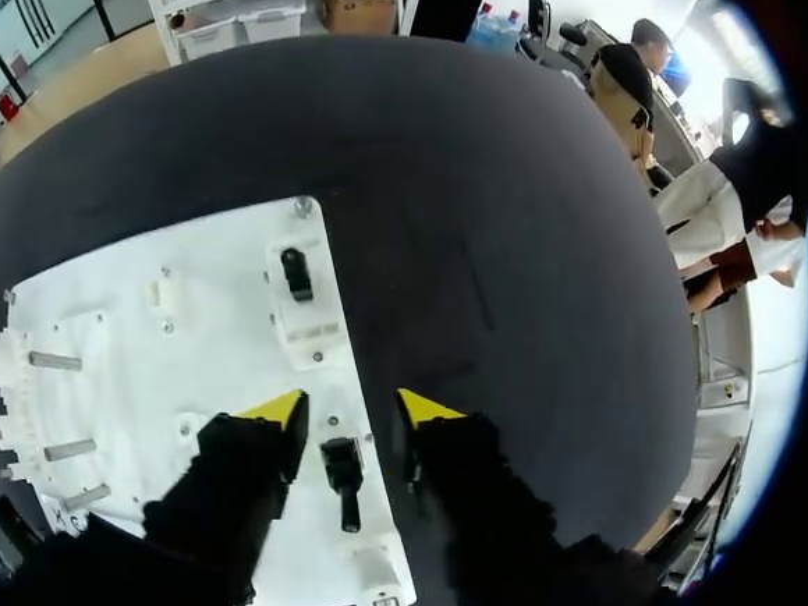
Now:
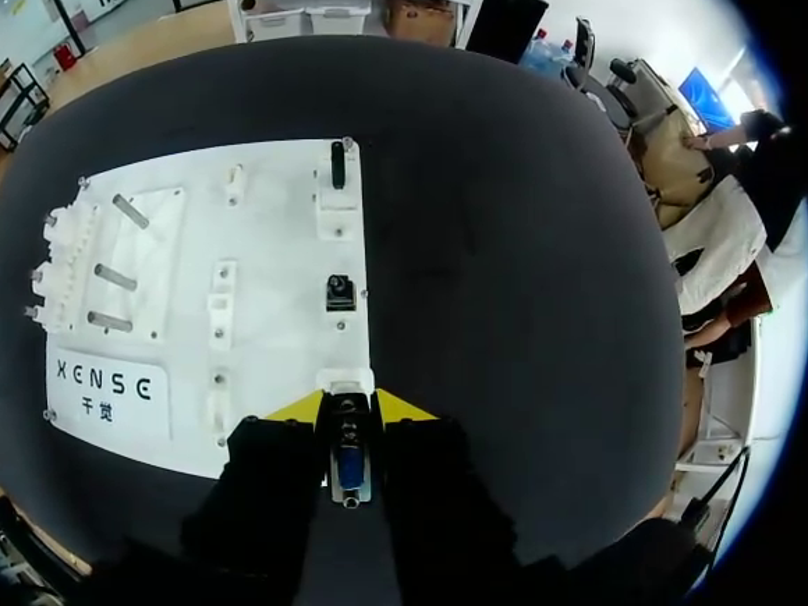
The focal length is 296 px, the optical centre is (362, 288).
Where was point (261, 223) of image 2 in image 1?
[212, 355]
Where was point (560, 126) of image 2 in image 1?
[552, 121]
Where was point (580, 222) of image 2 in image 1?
[596, 244]
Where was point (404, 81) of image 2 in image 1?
[365, 92]
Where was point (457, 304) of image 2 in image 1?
[483, 403]
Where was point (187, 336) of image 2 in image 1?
hidden
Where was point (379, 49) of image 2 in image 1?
[322, 56]
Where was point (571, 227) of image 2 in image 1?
[590, 255]
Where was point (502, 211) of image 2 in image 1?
[518, 260]
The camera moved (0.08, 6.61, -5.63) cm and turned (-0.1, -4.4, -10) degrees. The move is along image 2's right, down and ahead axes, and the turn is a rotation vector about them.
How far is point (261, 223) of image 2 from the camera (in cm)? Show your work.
Same point in image 1: (212, 355)
Lens distortion: too large to triangulate
Depth ≈ 19.5 cm
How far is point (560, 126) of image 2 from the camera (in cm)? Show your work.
Same point in image 1: (552, 121)
Lens distortion: too large to triangulate
Depth ≈ 27.7 cm
